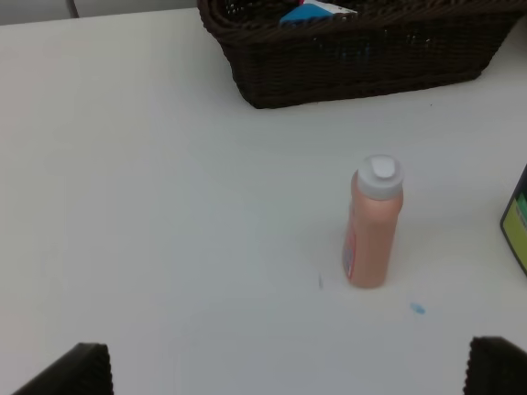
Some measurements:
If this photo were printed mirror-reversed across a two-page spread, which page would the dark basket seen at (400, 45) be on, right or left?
left

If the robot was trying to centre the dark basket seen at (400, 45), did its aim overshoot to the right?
no

